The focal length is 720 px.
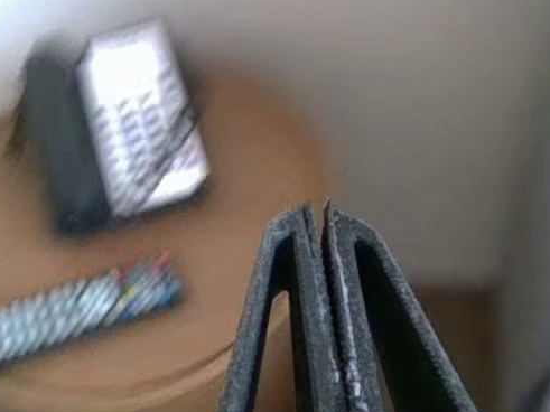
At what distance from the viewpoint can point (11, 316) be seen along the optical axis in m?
0.608

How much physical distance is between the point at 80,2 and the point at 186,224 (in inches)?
12.09

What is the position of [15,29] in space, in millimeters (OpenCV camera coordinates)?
(-308, -207, 857)

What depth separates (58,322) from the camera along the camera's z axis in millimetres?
600

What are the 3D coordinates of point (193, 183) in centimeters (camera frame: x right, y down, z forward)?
(-7.4, -1.9, 65.1)

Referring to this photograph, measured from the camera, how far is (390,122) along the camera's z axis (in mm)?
860

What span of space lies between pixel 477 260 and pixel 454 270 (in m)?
0.042

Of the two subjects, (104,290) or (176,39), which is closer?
(104,290)

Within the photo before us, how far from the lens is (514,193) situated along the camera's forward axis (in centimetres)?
91.0

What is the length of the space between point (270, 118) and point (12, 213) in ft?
0.887

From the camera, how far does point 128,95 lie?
0.701 m

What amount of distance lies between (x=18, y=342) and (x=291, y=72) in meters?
0.422

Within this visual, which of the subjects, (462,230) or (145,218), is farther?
(462,230)

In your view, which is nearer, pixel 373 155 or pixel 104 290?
pixel 104 290

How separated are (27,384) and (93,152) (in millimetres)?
211

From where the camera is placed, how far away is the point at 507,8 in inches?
28.05

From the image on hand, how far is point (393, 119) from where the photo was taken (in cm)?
85.3

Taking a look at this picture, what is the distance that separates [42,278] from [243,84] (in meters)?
0.286

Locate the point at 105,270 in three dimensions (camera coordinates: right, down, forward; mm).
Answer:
(-153, 59, 643)

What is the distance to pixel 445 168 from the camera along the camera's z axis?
90.2 cm

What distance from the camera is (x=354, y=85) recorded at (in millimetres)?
823
